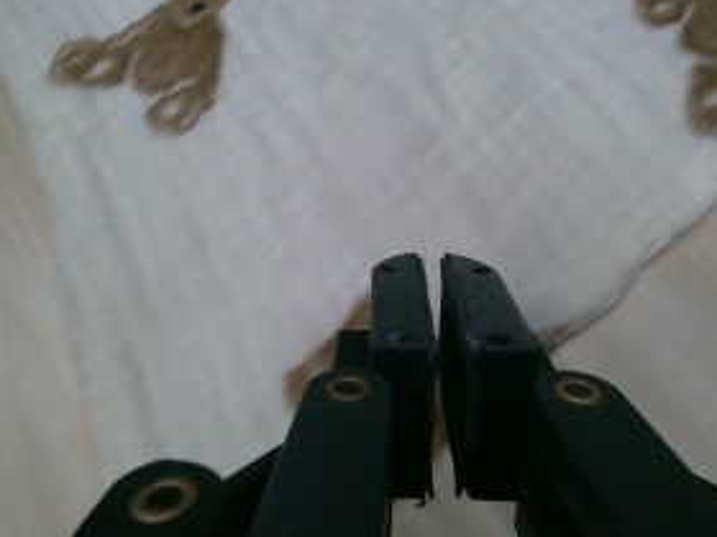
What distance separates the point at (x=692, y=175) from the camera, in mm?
151 mm
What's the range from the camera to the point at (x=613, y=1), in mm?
185 mm
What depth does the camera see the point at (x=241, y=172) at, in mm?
165 mm
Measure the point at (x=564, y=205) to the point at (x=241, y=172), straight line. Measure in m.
0.092 m
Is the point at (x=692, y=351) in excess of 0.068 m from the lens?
yes
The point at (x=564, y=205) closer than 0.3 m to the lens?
yes
